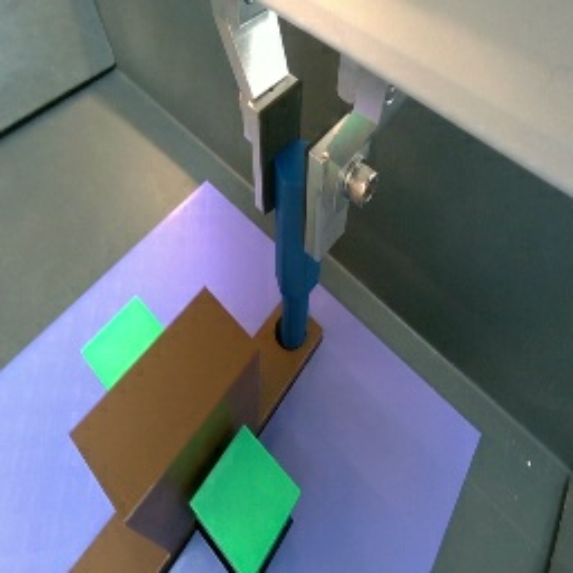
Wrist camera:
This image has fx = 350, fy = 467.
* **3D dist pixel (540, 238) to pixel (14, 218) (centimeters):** 41.9
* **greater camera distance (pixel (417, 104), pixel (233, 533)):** pixel (417, 104)
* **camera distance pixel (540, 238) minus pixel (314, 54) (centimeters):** -4.4
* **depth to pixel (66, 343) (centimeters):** 20.9
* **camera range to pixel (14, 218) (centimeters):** 31.6
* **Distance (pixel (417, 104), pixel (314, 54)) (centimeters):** 8.2
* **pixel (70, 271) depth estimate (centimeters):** 29.6
